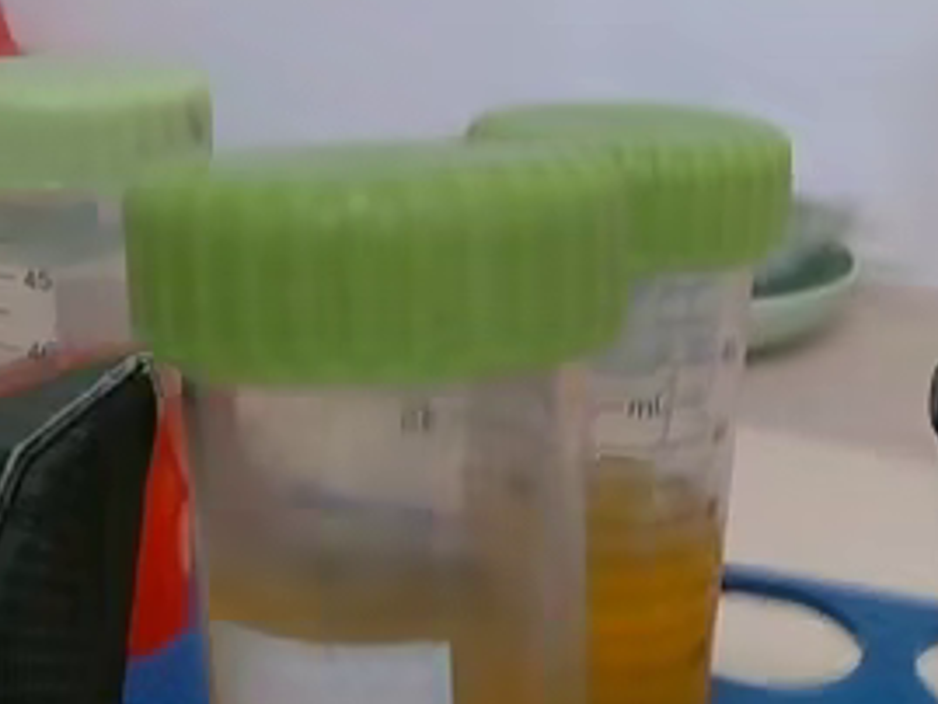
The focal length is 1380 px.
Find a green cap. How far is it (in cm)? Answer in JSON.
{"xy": [350, 263], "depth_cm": 7.1}
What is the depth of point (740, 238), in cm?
13.2
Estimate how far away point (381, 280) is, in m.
0.07
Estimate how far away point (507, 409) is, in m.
0.08
